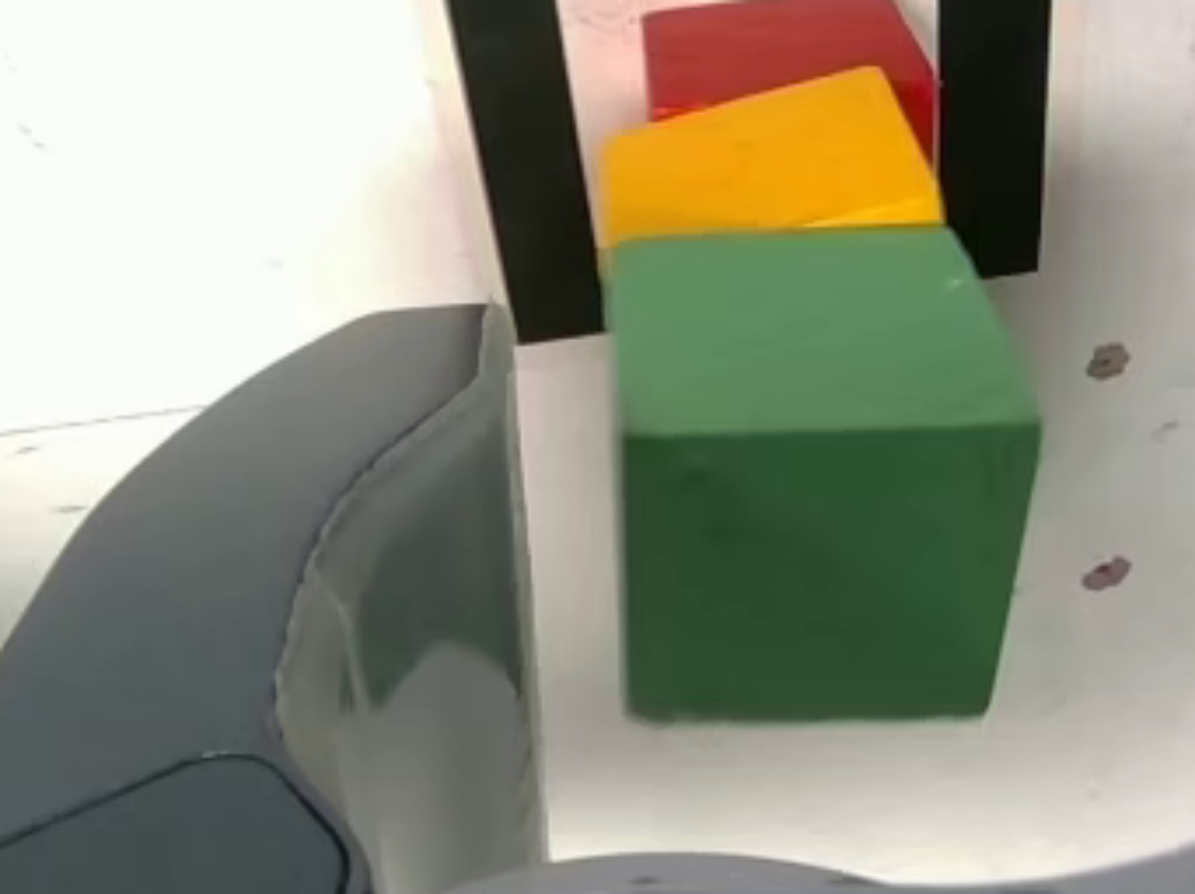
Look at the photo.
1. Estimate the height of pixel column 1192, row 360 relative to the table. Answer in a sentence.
Relative to the table, the height of pixel column 1192, row 360 is 0.0 inches.
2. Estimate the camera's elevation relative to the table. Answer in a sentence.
The camera is 8.8 inches above the table.
